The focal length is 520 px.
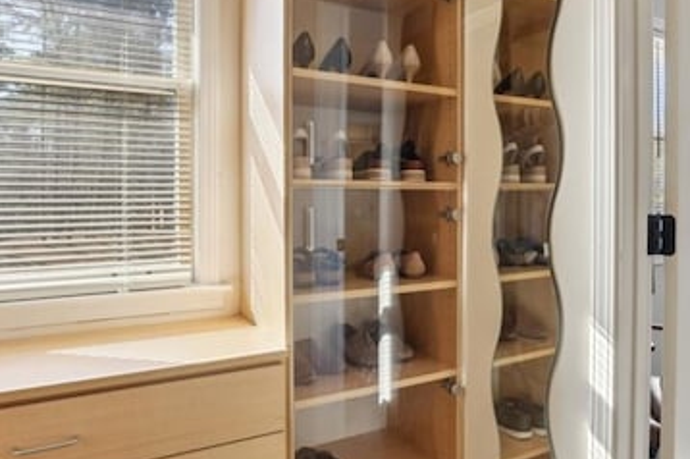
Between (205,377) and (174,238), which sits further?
(174,238)

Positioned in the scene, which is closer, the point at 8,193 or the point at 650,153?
the point at 650,153

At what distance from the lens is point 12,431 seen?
1.19 meters

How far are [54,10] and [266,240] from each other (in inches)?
35.1

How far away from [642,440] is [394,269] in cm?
86

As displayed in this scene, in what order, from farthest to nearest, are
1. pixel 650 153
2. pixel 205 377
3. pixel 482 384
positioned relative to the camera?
1. pixel 482 384
2. pixel 205 377
3. pixel 650 153

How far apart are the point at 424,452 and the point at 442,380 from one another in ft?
0.89

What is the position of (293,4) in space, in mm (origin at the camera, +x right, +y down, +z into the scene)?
(-132, -639, 1506)

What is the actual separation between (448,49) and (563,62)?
479mm

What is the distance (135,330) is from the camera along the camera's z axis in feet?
5.42

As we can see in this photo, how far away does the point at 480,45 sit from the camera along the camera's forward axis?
60.2 inches

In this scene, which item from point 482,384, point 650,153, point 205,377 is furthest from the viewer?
point 482,384

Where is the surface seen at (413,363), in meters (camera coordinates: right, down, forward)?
(0.24, 0.44, 1.74)

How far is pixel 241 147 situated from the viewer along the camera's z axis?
1790mm

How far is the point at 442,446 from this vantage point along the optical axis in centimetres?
172

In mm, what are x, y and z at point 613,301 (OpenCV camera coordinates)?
(616, 166, 1110)

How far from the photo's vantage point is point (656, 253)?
1.11 meters

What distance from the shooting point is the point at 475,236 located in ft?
5.17

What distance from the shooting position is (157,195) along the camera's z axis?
1.77 meters

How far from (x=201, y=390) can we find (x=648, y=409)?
105 centimetres

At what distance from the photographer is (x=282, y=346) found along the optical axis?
1.42 metres

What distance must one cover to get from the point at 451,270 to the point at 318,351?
484 millimetres

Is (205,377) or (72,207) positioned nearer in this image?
(205,377)
